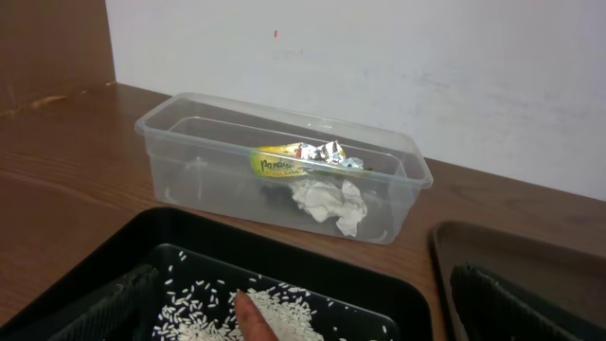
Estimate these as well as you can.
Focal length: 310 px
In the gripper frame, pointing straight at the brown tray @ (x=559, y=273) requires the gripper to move down.
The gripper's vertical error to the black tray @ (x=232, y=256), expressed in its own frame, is 132 mm down.
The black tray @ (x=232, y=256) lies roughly 219 mm from the fingertips.
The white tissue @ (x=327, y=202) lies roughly 237 mm from the fingertips.
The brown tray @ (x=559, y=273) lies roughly 427 mm from the fingertips.
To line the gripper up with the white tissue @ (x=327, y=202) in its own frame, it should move 23 mm to the right and 103 mm down.
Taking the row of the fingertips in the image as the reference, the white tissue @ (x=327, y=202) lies above it.
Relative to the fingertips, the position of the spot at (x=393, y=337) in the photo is lower.
